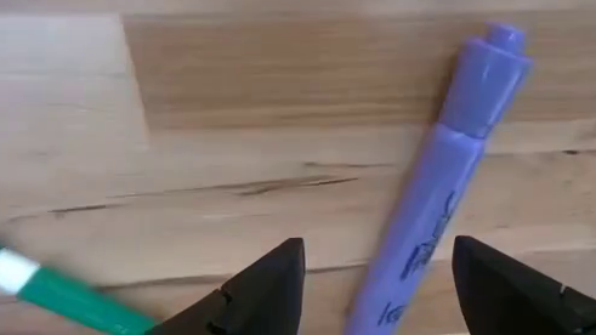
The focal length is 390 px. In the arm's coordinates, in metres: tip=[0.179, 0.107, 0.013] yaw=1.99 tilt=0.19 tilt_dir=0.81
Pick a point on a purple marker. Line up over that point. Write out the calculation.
Purple marker: pixel (437, 197)
Going straight down, the gripper lands at: (370, 192)
Gap right in the image: about 0.019 m
Gap up in the image: about 0.004 m
Image right, in the arm's axes = (cos(yaw), sin(yaw)) = (cos(1.99), sin(1.99)) = (-0.407, 0.913)
Image up, in the arm's axes = (-sin(yaw), cos(yaw)) = (-0.913, -0.407)
Move = gap right * image right + gap up * image up = 0.019 * (-0.407, 0.913) + 0.004 * (-0.913, -0.407) = (-0.011, 0.016) m
Target = tip + move = (0.179, 0.107) + (-0.011, 0.016) = (0.168, 0.123) m
Length of the move = sqrt((-0.011)^2 + 0.016^2) = 0.019 m
Lined up before the move (within 0.02 m)? 0.019 < 0.02, so yes
